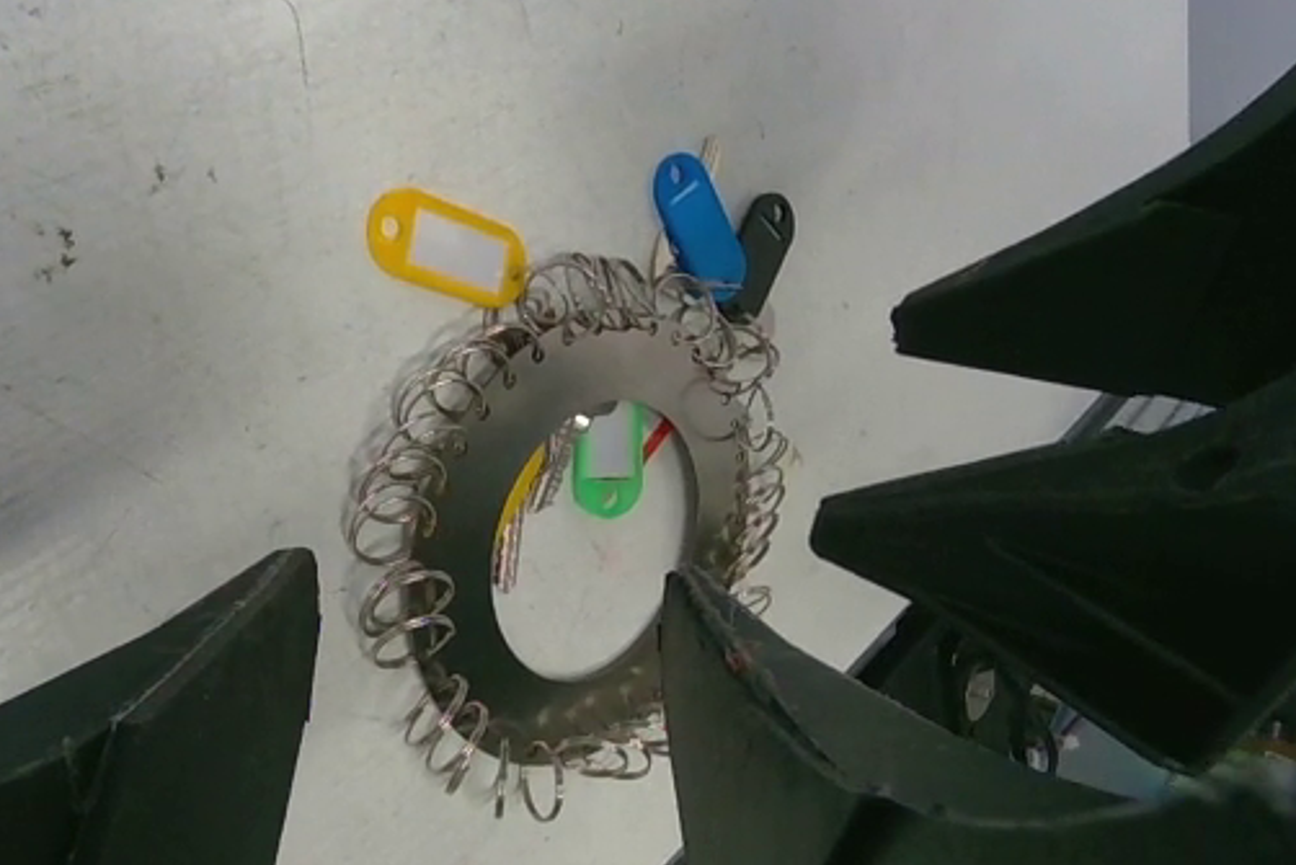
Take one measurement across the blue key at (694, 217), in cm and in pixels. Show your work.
Physical size ≈ 4.9 cm
Edge pixels: (670, 156), (727, 299)
Size in the image = √((727 - 670)² + (299 - 156)²) = 154 px
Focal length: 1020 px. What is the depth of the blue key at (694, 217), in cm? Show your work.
Distance from the camera = focal length · physical size / size in the image = 1020 · 4.9 / 154 = 32.5 cm
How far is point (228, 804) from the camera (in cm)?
10.7
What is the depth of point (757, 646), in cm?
10.6
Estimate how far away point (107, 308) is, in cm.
20.7
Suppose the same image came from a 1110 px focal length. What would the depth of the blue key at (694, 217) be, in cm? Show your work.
Distance from the camera = focal length · physical size / size in the image = 1110 · 4.9 / 154 = 35.3 cm
